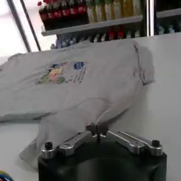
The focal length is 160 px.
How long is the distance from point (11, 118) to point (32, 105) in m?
0.051

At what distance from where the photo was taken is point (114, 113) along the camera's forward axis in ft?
0.938

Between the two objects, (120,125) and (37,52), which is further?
(37,52)

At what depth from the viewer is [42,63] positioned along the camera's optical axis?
0.612 meters

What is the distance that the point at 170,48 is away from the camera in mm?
495

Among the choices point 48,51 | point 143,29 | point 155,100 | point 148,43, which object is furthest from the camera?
point 143,29

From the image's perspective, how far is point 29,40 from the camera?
89.71 inches

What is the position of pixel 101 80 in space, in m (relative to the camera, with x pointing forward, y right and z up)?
(0.409, 0.028, 0.024)

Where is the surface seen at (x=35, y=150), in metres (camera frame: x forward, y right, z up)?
(0.257, -0.087, -0.095)

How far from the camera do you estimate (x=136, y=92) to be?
34.1cm

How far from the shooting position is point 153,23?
46.70 inches

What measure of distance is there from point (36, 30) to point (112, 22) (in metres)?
1.261

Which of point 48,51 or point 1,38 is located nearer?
point 48,51

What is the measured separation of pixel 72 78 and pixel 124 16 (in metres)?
1.053

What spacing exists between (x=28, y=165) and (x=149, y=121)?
20.6cm

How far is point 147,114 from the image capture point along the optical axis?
28.6cm

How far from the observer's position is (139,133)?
0.837 ft
